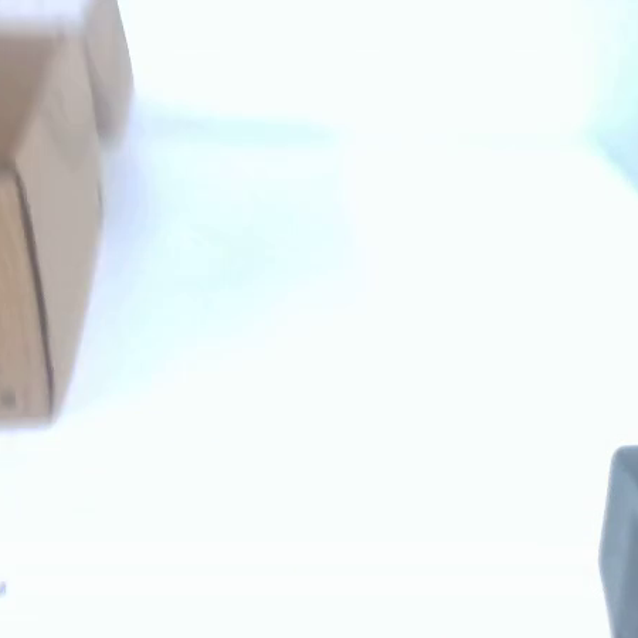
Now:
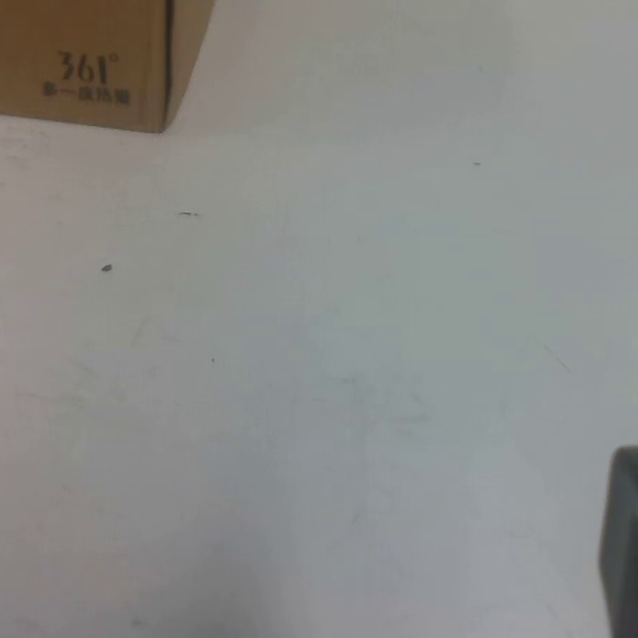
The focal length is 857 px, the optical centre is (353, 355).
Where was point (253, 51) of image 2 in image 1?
[132, 314]
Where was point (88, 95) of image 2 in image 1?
out of view
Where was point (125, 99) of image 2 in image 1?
[10, 401]
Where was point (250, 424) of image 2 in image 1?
out of view
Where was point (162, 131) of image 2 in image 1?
[51, 414]
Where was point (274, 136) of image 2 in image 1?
[158, 402]
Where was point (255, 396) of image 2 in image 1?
out of view
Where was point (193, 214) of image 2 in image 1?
[86, 502]
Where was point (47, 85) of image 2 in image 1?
out of view
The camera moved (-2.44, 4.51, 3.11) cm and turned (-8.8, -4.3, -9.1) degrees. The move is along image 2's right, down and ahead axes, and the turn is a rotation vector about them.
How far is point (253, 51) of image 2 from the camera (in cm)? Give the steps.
Same point in image 1: (132, 314)
Lens distortion: small
With the camera's turn undone = (132, 314) rotated by (8.8, 4.3, 9.1) degrees = (215, 152)
Parallax in y = 152 - 51 = 101 px
Pixels from centre = 152 - 355 = -203 px
Depth = (focal length × move down - pixels from centre × move ahead) / parallax = (857 × 4.51 - (-203) × 3.11) / 101 = (3865.07 - (-631.33)) / 101 = 4496.4 / 101 = 44.5 cm
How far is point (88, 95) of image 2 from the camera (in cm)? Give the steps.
Same point in image 1: out of view, so can't triangulate
Depth by eye ≈ 36.6 cm
